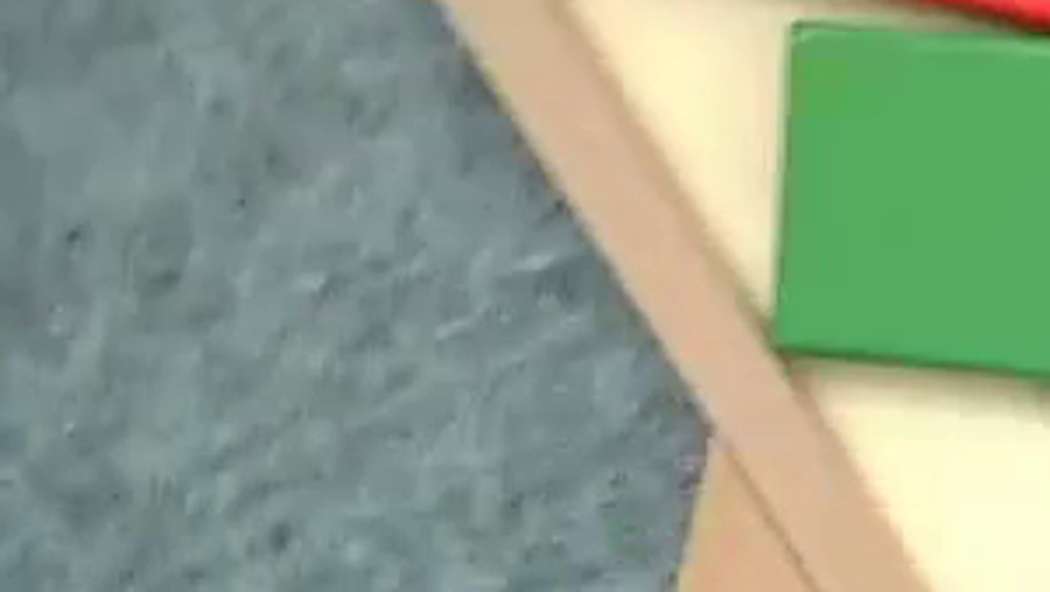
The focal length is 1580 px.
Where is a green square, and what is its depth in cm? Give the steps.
Position in the image: (950, 159)
Endpoints: (927, 363), (964, 36)
Size in the image = √((964 - 927)² + (363 - 36)²) = 329 px
Actual size ≈ 3.4 cm
Depth = focal length × actual size / size in the image = 1580 × 3.4 / 329 = 16.3 cm
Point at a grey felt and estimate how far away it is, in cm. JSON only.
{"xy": [117, 331], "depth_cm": 18.8}
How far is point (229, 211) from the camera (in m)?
0.184
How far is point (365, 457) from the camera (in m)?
0.190
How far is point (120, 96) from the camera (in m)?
0.181
